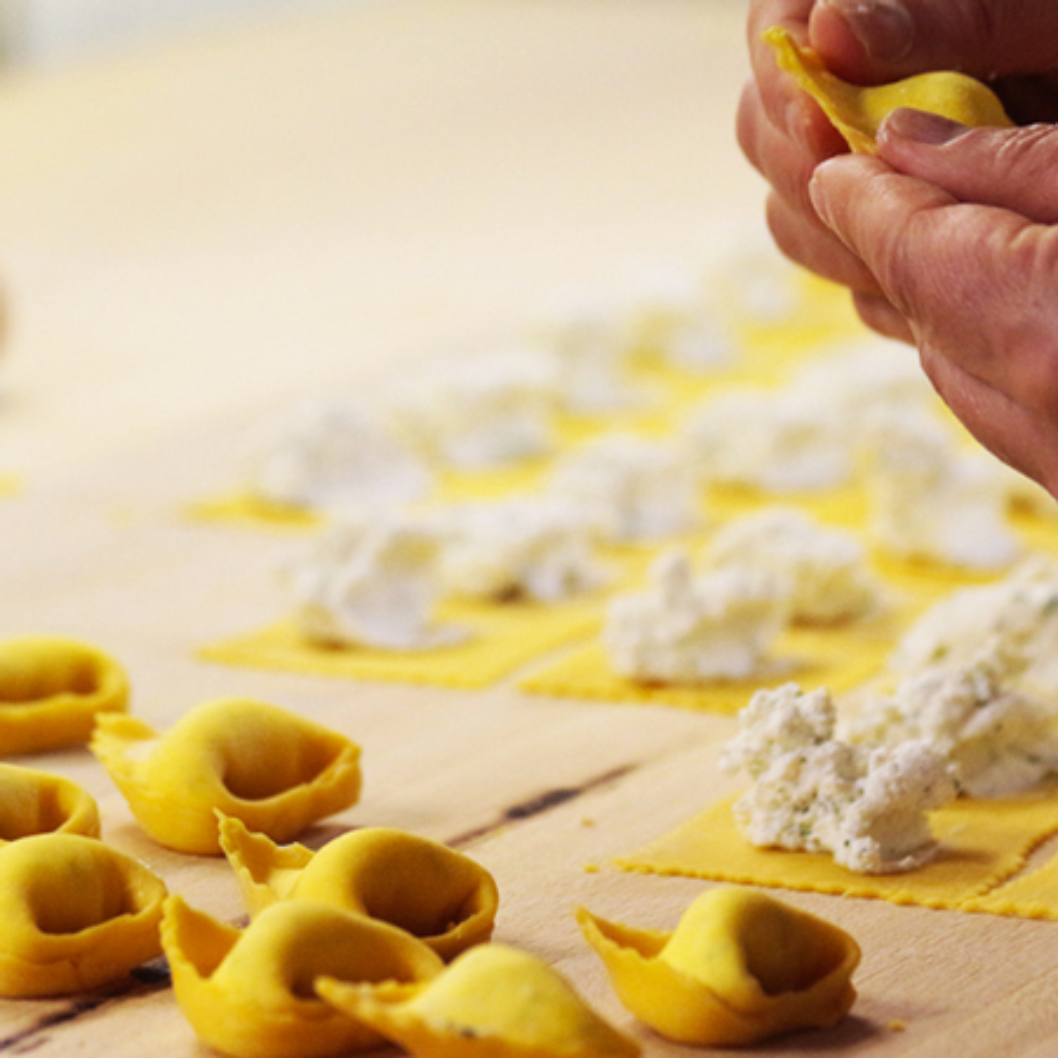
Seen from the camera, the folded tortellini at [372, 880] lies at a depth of 0.47 m.
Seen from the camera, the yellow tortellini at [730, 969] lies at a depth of 0.45 m.
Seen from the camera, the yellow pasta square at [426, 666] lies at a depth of 0.64 m.
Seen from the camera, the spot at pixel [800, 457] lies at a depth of 0.81 m.
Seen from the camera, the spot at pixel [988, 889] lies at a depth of 0.51 m.
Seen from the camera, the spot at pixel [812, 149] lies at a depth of 0.54 m.
